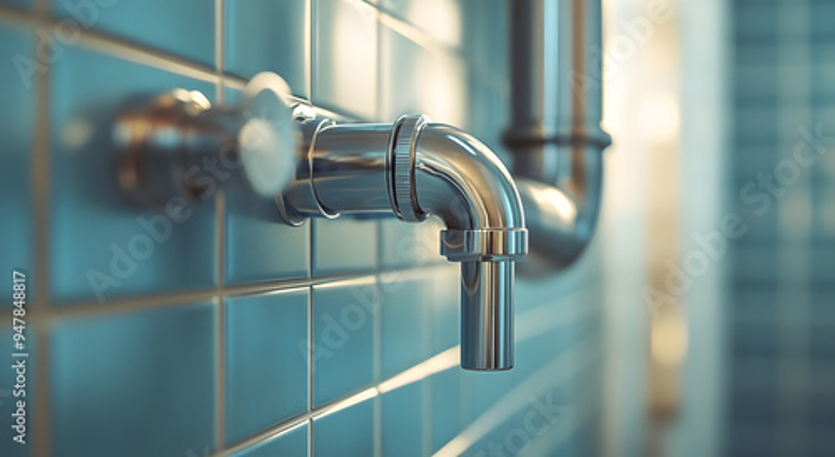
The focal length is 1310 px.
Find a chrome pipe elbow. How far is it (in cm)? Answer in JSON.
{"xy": [418, 194], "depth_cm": 50.4}
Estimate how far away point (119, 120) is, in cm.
44.3
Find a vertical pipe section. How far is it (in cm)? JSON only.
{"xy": [486, 316], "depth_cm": 48.9}
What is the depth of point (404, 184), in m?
0.503
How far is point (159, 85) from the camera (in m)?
0.462
